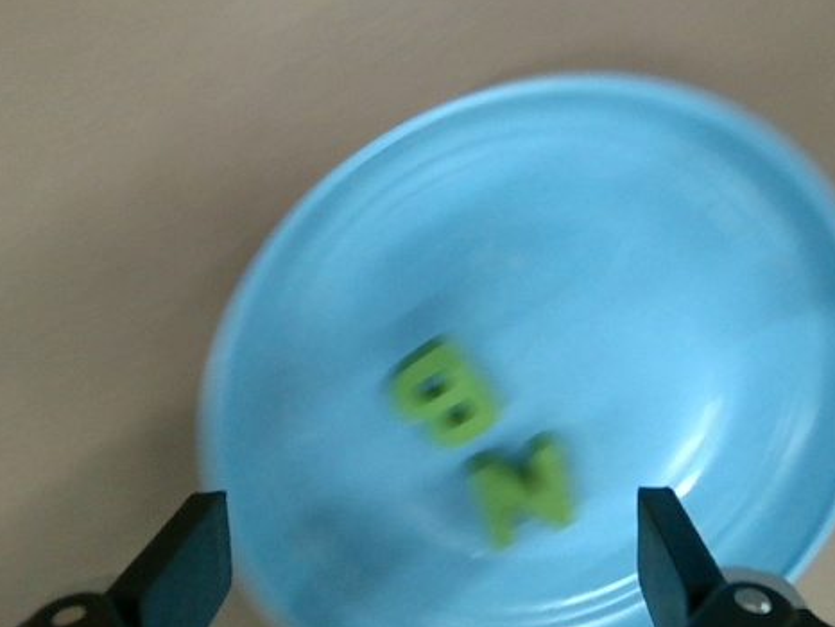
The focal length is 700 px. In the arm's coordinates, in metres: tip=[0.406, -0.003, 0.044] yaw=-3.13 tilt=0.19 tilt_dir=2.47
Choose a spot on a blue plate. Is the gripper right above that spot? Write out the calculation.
Blue plate: pixel (644, 274)
Spot straight below the gripper: (418, 414)
Offset right in the image ≈ 0.072 m
Offset up in the image ≈ 0.037 m
Image right, in the arm's axes = (cos(yaw), sin(yaw)) = (cos(-3.13), sin(-3.13)) = (-1.000, -0.012)
Image up, in the arm's axes = (-sin(yaw), cos(yaw)) = (0.012, -1.000)
Move = offset right × image right + offset up × image up = 0.072 × (-1.000, -0.012) + 0.037 × (0.012, -1.000) = (-0.072, -0.038) m
Goal = tip + move = (0.406, -0.003) + (-0.072, -0.038) = (0.334, -0.041) m
Length of the move = √((-0.072)² + (-0.038)²) = 0.081 m
Lined up (within 0.02 m)? 0.081 ≥ 0.02, so no
